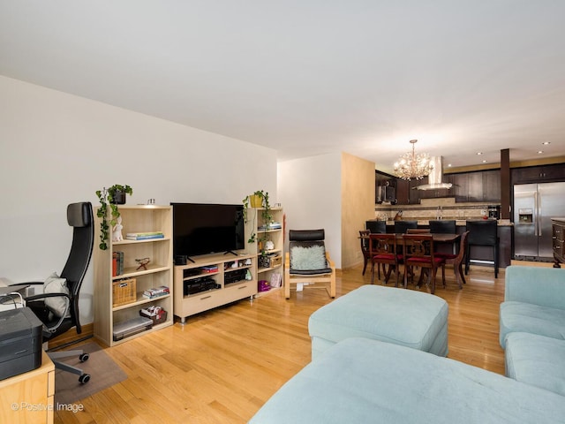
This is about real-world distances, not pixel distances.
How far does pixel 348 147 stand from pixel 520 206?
5.09 metres

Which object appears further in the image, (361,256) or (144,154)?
(361,256)

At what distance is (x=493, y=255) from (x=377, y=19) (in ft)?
17.8

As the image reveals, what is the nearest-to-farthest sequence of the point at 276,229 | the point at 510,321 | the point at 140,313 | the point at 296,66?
the point at 510,321 → the point at 296,66 → the point at 140,313 → the point at 276,229

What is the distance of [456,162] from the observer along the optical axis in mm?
7516

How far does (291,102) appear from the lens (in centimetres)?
321

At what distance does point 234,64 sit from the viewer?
2.40 meters

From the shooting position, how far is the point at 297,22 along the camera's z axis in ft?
6.14

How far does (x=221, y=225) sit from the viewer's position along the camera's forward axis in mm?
3787

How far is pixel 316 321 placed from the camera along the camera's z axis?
2.08 m

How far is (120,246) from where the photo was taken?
3104mm

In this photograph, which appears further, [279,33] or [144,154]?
[144,154]

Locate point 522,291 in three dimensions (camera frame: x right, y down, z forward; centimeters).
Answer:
(200, 66, 230)

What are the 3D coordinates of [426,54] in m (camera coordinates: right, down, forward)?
(1.18, -1.29, 2.26)

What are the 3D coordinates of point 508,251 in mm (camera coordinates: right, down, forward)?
(4439, 770, 5398)

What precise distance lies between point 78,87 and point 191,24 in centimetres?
166

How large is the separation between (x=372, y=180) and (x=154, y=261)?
567 centimetres

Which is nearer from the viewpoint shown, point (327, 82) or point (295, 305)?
point (327, 82)

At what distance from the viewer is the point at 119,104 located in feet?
10.5

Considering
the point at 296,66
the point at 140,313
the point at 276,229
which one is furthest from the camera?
the point at 276,229

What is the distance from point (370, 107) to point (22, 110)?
12.0 feet

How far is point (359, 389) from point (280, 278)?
3.46 meters

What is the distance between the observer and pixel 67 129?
288 cm
